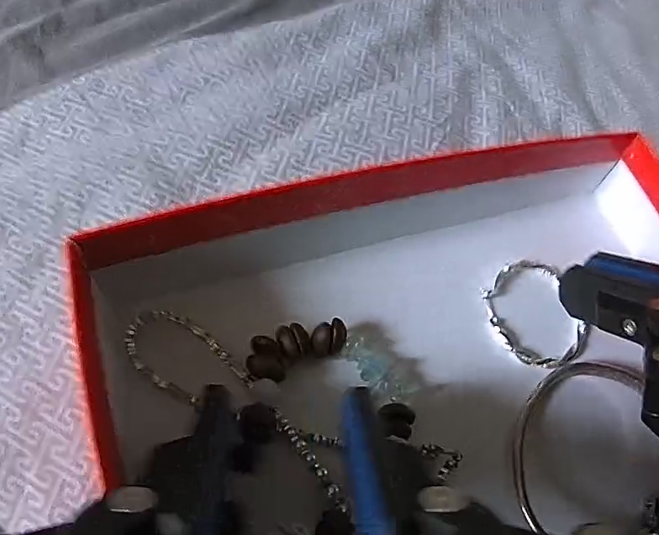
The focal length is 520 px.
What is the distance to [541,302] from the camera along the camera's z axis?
0.170 metres

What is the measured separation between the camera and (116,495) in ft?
0.258

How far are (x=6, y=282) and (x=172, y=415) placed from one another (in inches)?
2.94

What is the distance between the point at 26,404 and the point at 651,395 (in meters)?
0.165

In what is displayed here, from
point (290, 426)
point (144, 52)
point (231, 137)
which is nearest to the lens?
point (290, 426)

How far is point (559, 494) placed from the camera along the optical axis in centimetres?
13.6

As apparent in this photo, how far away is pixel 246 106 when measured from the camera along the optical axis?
0.199 m

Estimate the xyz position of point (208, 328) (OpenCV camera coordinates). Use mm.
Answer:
(-35, 18, 147)

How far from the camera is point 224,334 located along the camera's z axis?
147 mm

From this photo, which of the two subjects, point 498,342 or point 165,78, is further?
point 165,78

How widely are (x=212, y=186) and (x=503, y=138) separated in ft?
0.401

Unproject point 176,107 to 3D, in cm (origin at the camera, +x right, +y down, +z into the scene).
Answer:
(-6.2, -6.6, 19.9)

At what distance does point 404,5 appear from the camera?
10.19 inches

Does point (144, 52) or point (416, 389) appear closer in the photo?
point (416, 389)

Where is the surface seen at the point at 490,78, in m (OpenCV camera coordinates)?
(0.080, -0.092, 0.233)

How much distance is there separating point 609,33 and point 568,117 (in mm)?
140

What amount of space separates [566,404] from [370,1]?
0.728 ft

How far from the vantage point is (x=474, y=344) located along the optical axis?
159mm

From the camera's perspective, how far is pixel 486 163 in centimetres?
15.7

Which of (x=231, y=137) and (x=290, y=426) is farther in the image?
(x=231, y=137)

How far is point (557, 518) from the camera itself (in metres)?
0.132

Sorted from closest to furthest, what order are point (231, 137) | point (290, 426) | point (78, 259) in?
point (78, 259) < point (290, 426) < point (231, 137)

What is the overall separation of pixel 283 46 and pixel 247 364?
6.04 inches
